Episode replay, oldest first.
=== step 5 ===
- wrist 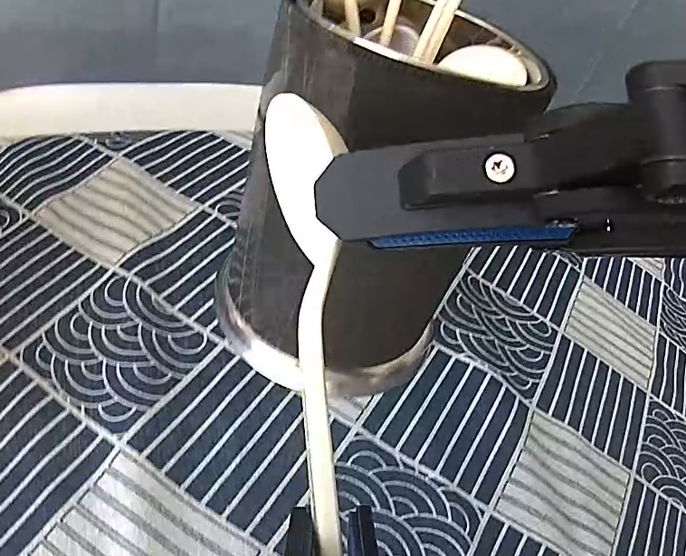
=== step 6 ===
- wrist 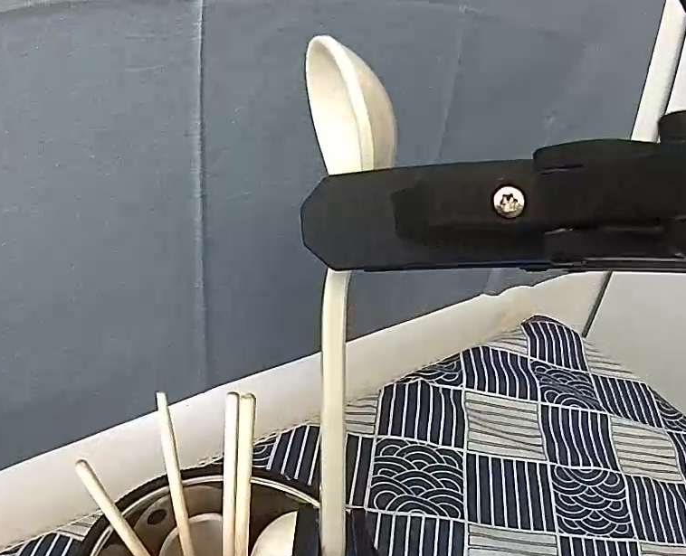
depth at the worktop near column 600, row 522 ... 37.7cm.
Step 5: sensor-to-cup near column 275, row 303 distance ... 24.0cm.
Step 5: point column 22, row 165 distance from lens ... 31.8cm.
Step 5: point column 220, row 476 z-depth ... 21.5cm.
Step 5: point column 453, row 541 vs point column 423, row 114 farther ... Point column 453, row 541.
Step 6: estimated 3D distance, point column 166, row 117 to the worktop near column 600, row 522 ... 42.3cm.
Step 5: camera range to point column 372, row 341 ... 24.8cm.
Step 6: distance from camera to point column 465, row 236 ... 9.6cm.
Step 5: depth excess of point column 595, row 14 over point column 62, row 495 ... 25.0cm.
